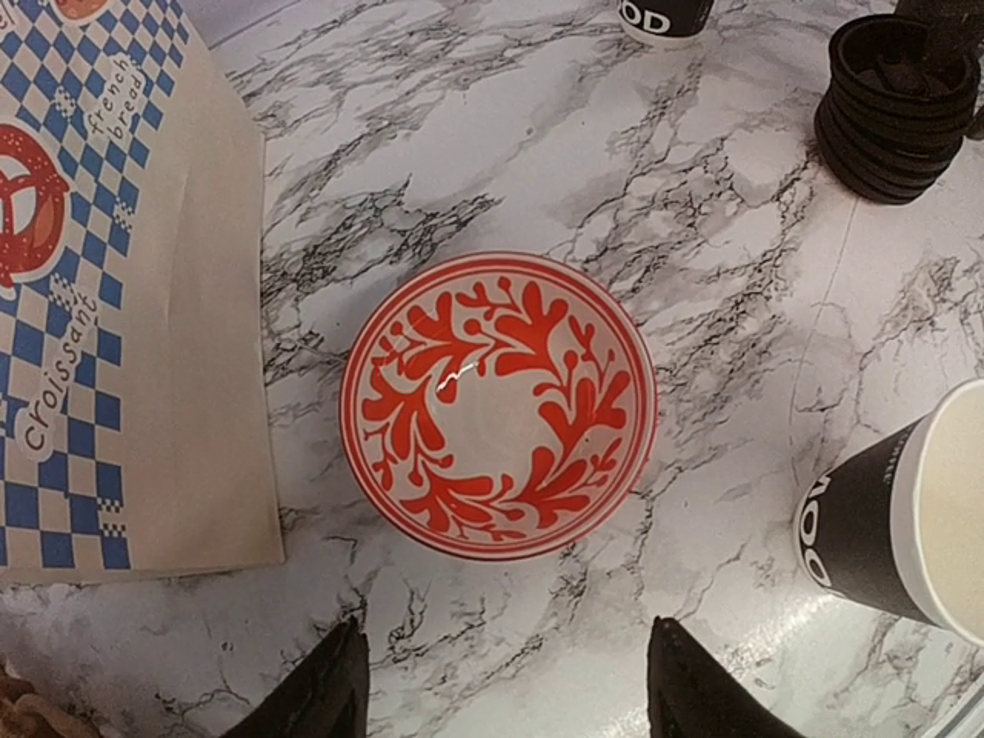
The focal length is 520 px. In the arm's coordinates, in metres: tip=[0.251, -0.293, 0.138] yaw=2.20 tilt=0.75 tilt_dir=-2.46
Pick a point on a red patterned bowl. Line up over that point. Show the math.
Red patterned bowl: at (500, 385)
Spot straight below the gripper: (522, 591)
Error right in the image: about -0.008 m
Error up in the image: about 0.090 m
Image right, in the arm's axes = (cos(yaw), sin(yaw)) = (cos(2.20), sin(2.20)) = (-0.589, 0.808)
Image up, in the arm's axes = (-sin(yaw), cos(yaw)) = (-0.808, -0.589)
Move = error right * image right + error up * image up = -0.008 * (-0.589, 0.808) + 0.090 * (-0.808, -0.589) = (-0.068, -0.059) m
New position = tip + move = (0.251, -0.293) + (-0.068, -0.059) = (0.183, -0.352) m
Distance to move = sqrt((-0.068)^2 + (-0.059)^2) = 0.090 m
Lined up already (within 0.02 m)? 0.090 >= 0.02, so no
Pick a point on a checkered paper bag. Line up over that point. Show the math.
Checkered paper bag: at (139, 468)
Spot straight below the gripper: (522, 591)
Error right in the image: about -0.126 m
Error up in the image: about 0.040 m
Image right, in the arm's axes = (cos(yaw), sin(yaw)) = (cos(2.20), sin(2.20)) = (-0.589, 0.808)
Image up, in the arm's axes = (-sin(yaw), cos(yaw)) = (-0.808, -0.589)
Move = error right * image right + error up * image up = -0.126 * (-0.589, 0.808) + 0.040 * (-0.808, -0.589) = (0.042, -0.125) m
New position = tip + move = (0.251, -0.293) + (0.042, -0.125) = (0.293, -0.418) m
Distance to move = sqrt(0.042^2 + (-0.125)^2) = 0.132 m
Lined up already (within 0.02 m)? 0.132 >= 0.02, so no
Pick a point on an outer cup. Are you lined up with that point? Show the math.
Outer cup: at (889, 523)
Spot straight below the gripper: (522, 591)
Error right in the image: about 0.115 m
Error up in the image: about 0.017 m
Image right, in the arm's axes = (cos(yaw), sin(yaw)) = (cos(2.20), sin(2.20)) = (-0.589, 0.808)
Image up, in the arm's axes = (-sin(yaw), cos(yaw)) = (-0.808, -0.589)
Move = error right * image right + error up * image up = 0.115 * (-0.589, 0.808) + 0.017 * (-0.808, -0.589) = (-0.081, 0.083) m
New position = tip + move = (0.251, -0.293) + (-0.081, 0.083) = (0.170, -0.210) m
Distance to move = sqrt((-0.081)^2 + 0.083^2) = 0.116 m
Lined up (within 0.02 m)? 0.116 >= 0.02, so no
